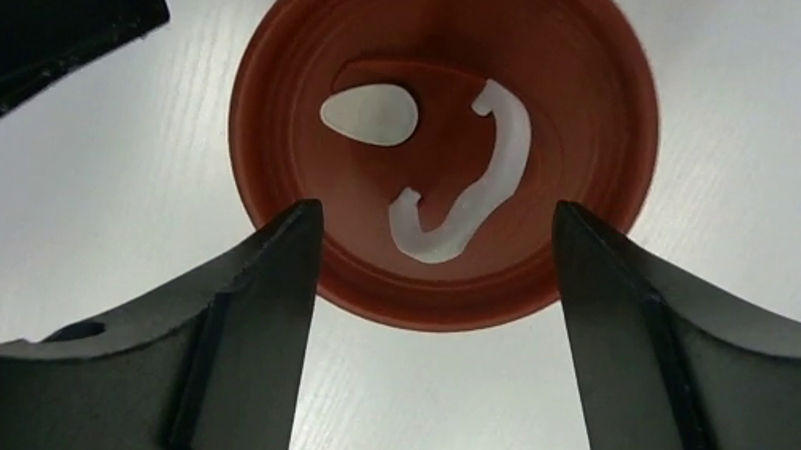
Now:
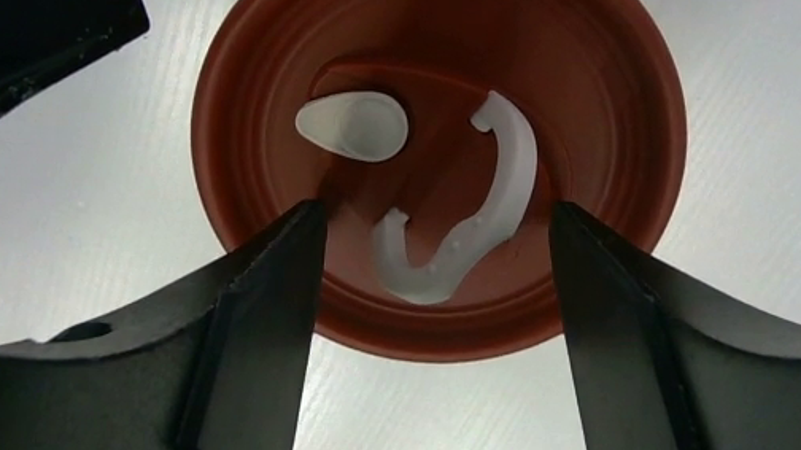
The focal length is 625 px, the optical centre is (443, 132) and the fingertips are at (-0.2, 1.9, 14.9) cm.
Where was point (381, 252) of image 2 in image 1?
[397, 223]
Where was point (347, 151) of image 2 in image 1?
[365, 138]
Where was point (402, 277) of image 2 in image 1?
[417, 240]
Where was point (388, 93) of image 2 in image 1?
[400, 84]
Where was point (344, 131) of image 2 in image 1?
[362, 119]
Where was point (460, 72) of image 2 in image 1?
[462, 65]
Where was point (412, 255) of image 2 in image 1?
[424, 222]
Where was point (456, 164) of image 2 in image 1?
[460, 143]
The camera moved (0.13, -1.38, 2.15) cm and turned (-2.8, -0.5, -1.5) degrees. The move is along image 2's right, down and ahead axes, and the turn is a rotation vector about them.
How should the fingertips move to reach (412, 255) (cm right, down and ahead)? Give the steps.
Same point in image 1: (424, 222)
Lens distortion: small
Without the rotation = (424, 222) rotated by (2.8, 0.5, 1.5) degrees = (428, 191)
Shift in y = 191 - 255 = -64 px
Pixels from centre = 191 - 132 = 59 px
Depth = (focal length * move down - pixels from centre * move ahead) / shift = (625 * (-1.38) - 59 * 2.15) / (-64) = (-862.5 - 126.85) / (-64) = -989.35 / (-64) = 15.5 cm
Right of the camera = (x - centre x) * depth / focal length = (412 - 443) * 15.5 / 625 = -0.8 cm
Down from the camera = (y - centre y) * depth / focal length = (255 - 132) * 15.5 / 625 = 3.1 cm
From the fingertips = (right, down, depth) - fingertips = (-0.8, 3.1, 15.5) - (-0.2, 1.9, 14.9) = (-0.6, 1.2, 0.6) cm
Between the fingers? maybe
